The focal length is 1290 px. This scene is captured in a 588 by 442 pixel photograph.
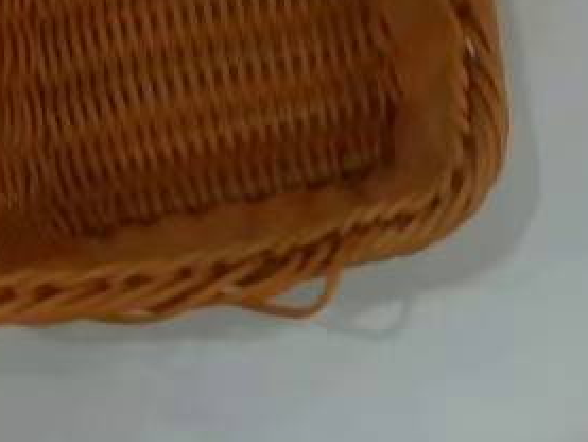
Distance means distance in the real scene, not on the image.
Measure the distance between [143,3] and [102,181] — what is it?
65 mm

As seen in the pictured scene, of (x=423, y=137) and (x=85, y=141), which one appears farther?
(x=85, y=141)

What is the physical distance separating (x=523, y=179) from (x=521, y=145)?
0.45 inches

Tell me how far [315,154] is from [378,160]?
22 millimetres

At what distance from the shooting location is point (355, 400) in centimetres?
42.9

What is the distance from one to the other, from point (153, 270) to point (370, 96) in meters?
0.119

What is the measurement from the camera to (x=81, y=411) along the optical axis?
44.7cm

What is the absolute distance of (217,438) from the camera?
43.6 cm

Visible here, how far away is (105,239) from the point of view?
447 millimetres

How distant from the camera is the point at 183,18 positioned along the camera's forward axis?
45.3 cm

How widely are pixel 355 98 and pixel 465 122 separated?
98mm

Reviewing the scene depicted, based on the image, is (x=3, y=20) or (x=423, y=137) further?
(x=3, y=20)

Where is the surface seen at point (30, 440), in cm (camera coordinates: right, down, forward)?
(-9.1, 7.6, 44.9)

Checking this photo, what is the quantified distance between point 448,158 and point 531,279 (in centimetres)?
9.6

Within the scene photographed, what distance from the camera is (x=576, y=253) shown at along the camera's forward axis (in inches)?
16.61

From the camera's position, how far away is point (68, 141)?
1.486ft

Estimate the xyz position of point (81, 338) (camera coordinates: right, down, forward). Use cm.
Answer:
(-7.4, 4.1, 45.1)

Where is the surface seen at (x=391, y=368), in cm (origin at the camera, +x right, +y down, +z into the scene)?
(3.2, 4.9, 42.8)

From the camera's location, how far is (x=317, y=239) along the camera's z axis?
340 millimetres

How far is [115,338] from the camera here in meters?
0.448
